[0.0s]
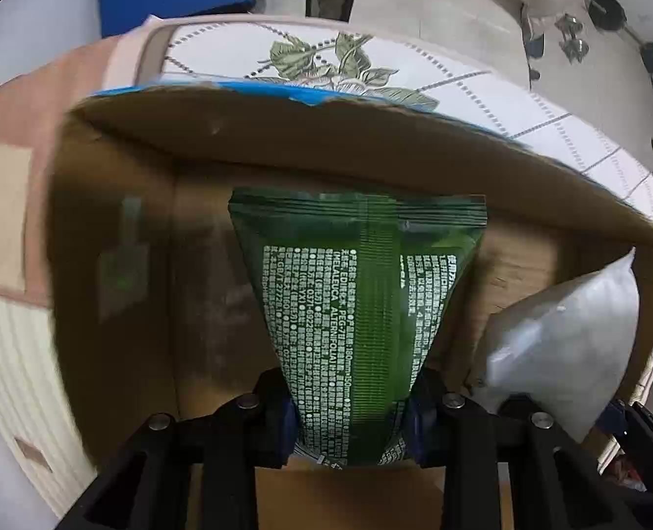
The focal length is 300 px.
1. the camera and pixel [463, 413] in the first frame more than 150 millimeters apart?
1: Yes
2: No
2
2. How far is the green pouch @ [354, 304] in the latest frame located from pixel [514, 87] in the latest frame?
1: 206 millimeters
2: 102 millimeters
1
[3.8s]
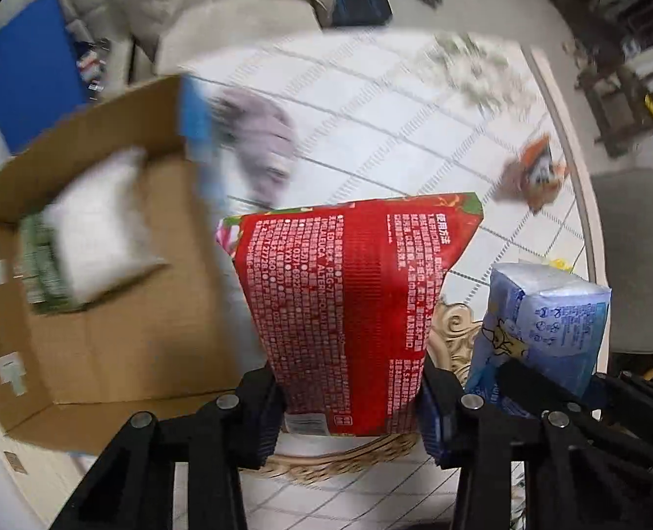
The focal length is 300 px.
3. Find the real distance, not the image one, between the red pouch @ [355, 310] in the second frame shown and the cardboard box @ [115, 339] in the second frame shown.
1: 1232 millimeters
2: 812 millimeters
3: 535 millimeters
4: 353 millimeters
4
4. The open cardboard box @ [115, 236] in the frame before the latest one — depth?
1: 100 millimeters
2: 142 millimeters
2
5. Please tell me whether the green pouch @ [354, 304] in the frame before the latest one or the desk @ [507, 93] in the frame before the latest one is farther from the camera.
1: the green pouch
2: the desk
2
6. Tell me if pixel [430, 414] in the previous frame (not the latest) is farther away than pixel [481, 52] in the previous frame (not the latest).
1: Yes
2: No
2
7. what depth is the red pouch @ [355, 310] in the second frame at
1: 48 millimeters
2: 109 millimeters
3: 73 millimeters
3
